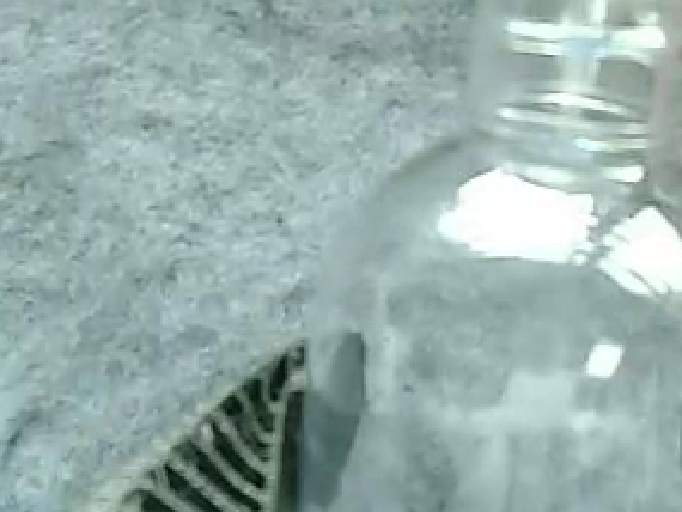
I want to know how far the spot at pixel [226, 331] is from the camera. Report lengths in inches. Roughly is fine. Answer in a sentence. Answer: Measured from the camera, the spot at pixel [226, 331] is 9 inches away.
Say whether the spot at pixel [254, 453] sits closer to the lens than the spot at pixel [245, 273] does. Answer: yes
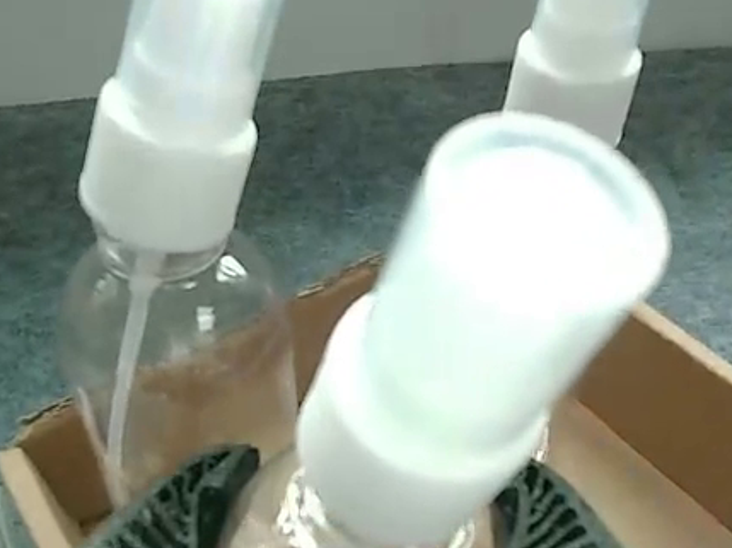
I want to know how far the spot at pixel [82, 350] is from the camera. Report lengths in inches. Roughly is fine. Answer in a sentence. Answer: Measured from the camera, the spot at pixel [82, 350] is 5 inches away.
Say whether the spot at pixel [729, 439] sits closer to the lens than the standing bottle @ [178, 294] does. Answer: no
